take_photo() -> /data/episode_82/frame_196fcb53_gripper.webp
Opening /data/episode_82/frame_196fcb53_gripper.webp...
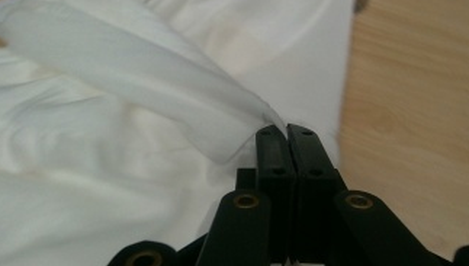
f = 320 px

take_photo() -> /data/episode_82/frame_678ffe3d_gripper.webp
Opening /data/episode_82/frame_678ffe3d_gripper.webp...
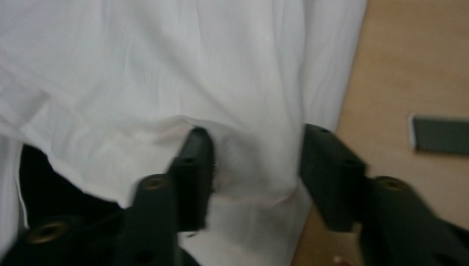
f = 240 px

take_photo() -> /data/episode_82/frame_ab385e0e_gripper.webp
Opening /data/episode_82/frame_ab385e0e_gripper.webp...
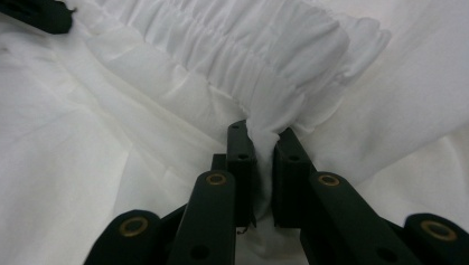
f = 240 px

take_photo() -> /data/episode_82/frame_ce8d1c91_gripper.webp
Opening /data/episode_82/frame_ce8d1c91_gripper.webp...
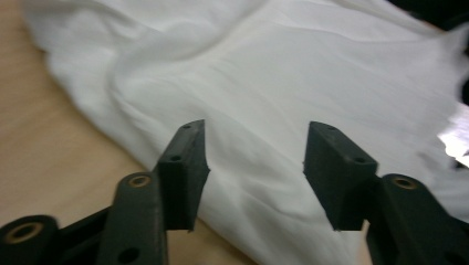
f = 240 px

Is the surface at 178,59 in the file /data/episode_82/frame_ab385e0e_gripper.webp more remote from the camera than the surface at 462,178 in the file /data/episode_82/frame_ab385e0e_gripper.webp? yes
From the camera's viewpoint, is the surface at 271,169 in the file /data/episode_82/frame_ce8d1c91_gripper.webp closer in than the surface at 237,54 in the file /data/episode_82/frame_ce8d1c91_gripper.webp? yes
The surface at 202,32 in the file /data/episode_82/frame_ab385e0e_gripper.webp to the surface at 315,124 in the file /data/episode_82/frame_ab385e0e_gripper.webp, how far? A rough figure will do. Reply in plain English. Straight-line distance, the surface at 202,32 in the file /data/episode_82/frame_ab385e0e_gripper.webp to the surface at 315,124 in the file /data/episode_82/frame_ab385e0e_gripper.webp: 3 inches.
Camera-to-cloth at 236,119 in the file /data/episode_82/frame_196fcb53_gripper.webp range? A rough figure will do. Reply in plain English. The camera sees the cloth at 236,119 in the file /data/episode_82/frame_196fcb53_gripper.webp at a depth of 7 inches.
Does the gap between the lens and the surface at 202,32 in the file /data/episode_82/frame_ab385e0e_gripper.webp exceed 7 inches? no
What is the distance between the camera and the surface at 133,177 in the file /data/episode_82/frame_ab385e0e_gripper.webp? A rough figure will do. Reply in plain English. By my estimate, the surface at 133,177 in the file /data/episode_82/frame_ab385e0e_gripper.webp is 5 inches from the camera.
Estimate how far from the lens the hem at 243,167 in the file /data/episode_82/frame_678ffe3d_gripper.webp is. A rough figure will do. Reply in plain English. The range from the camera to the hem at 243,167 in the file /data/episode_82/frame_678ffe3d_gripper.webp is 4 inches.
